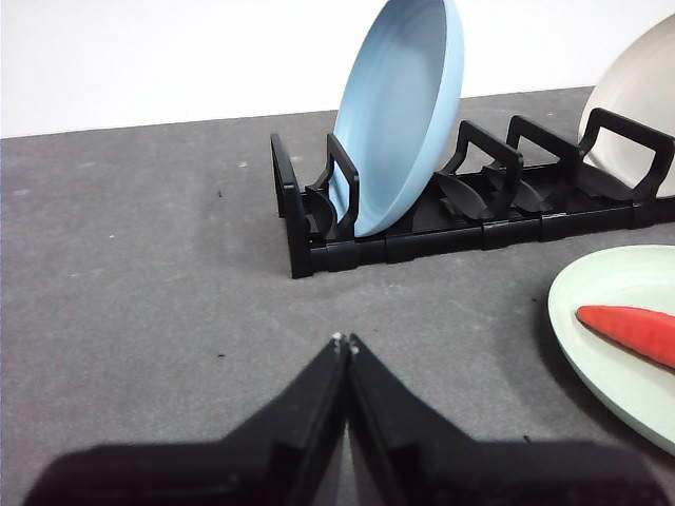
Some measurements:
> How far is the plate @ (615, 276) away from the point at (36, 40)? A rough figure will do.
72 centimetres
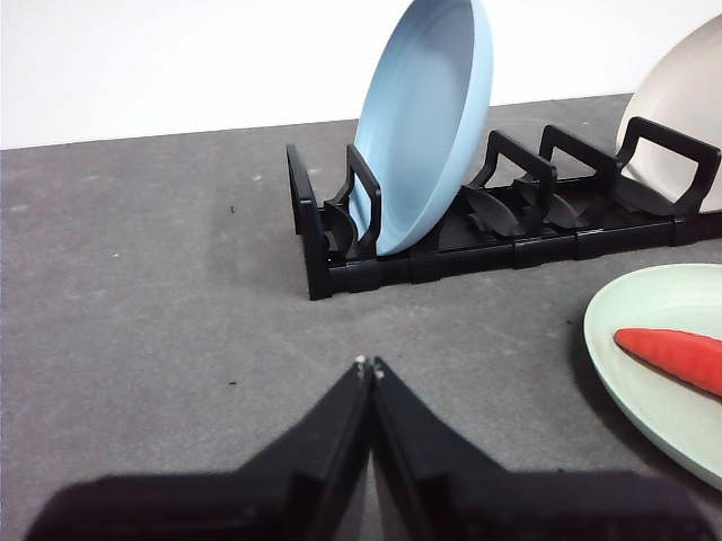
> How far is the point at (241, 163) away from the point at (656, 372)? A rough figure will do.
47 centimetres
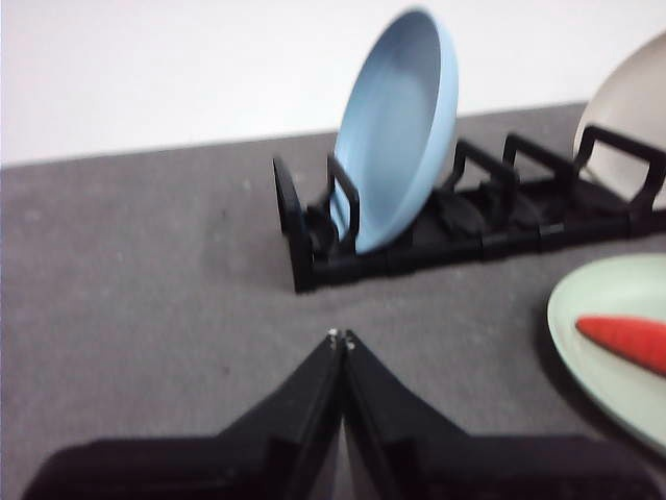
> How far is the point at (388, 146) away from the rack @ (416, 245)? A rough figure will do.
9 centimetres
